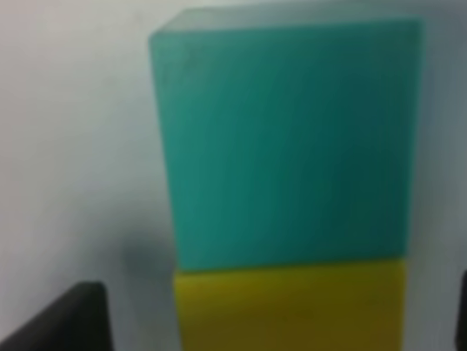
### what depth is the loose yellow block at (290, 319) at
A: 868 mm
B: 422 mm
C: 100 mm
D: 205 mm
C: 100 mm

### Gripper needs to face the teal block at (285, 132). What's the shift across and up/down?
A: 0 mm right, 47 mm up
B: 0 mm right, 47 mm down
A: 0 mm right, 47 mm up

